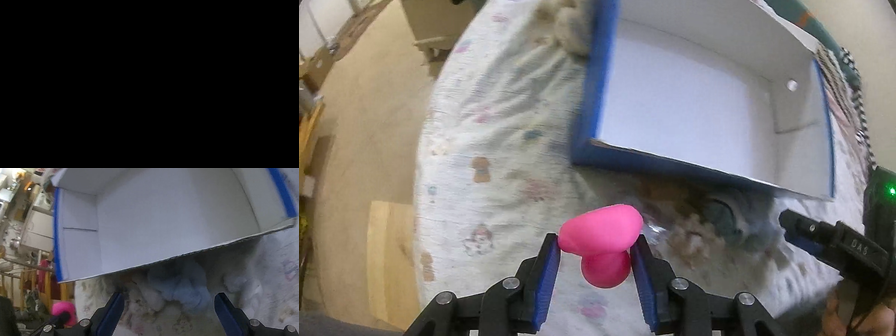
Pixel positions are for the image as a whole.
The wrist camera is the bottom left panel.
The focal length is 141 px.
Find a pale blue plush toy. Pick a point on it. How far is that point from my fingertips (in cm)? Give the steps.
Where the fingertips would meet: at (171, 296), depth ≈ 12.9 cm
Pale blue plush toy: at (184, 284), depth ≈ 15.5 cm
Ahead = object depth − fingertip depth = 15.5 − 12.9 = 2.6 cm
Right of the fingertips ≈ 1.6 cm
Down from the fingertips ≈ -0.6 cm
Distance = √(ahead² + right² + down²) = √(2.6² + 1.6² + (-0.6)²) = 3.1 cm
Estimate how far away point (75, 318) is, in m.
0.20
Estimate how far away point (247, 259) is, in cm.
15.9
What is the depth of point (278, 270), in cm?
13.4
